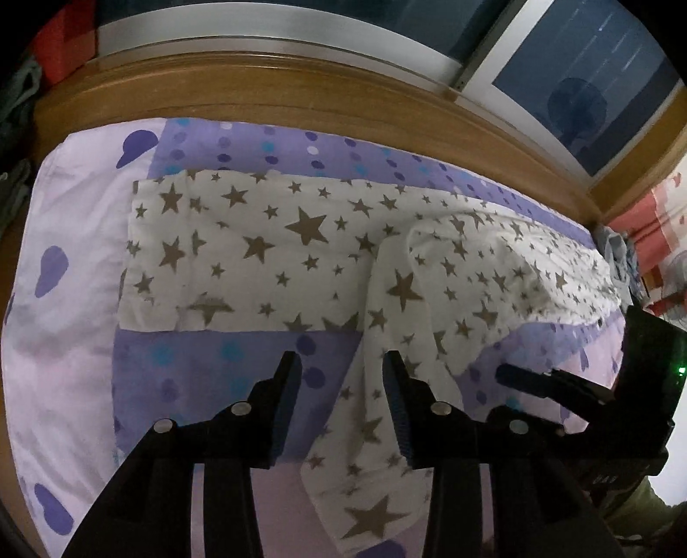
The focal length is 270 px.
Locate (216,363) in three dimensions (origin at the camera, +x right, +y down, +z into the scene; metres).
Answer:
(-0.068, 0.045, 0.126)

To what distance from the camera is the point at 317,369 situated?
0.475 feet

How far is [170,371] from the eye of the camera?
114 millimetres

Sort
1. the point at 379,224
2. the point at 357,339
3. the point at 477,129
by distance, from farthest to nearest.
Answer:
the point at 477,129
the point at 379,224
the point at 357,339

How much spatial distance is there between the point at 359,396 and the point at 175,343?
109 mm

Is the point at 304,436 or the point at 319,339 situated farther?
the point at 319,339

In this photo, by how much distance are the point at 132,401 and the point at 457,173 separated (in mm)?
400

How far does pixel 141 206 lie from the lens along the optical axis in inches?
5.61

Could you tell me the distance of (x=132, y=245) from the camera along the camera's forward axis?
0.429 ft

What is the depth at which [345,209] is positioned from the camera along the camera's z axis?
206 mm

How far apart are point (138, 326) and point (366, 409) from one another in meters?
0.138

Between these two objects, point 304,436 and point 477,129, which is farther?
point 477,129

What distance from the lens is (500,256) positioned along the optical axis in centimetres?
26.1

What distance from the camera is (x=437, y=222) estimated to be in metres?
0.237

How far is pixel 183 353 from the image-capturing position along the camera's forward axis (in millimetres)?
122

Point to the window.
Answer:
[603,85]

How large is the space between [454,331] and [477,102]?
40.2 cm

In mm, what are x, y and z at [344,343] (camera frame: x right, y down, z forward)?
(1, 39, 158)

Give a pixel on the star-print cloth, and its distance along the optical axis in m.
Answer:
(278, 244), 0.171 m
